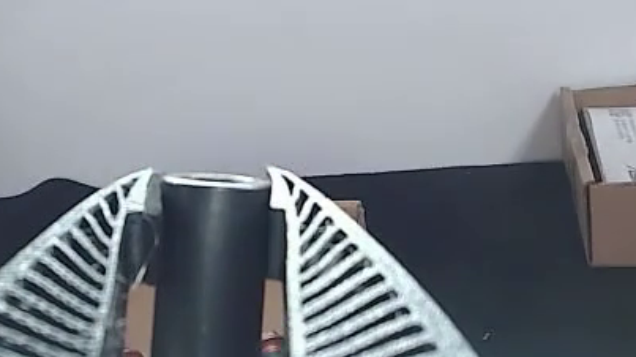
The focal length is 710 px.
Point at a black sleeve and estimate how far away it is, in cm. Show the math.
Location: (210, 286)
Edge pixels: (155, 291), (262, 298)
Size in pixels = √((262 − 155)² + (298 − 291)²) = 107 px
Actual size ≈ 1.9 cm
Distance = focal length × actual size ÷ size in pixels = 710 × 1.9 ÷ 107 = 12.6 cm
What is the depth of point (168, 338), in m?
0.124
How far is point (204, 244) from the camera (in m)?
0.123
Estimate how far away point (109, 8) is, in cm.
52.7
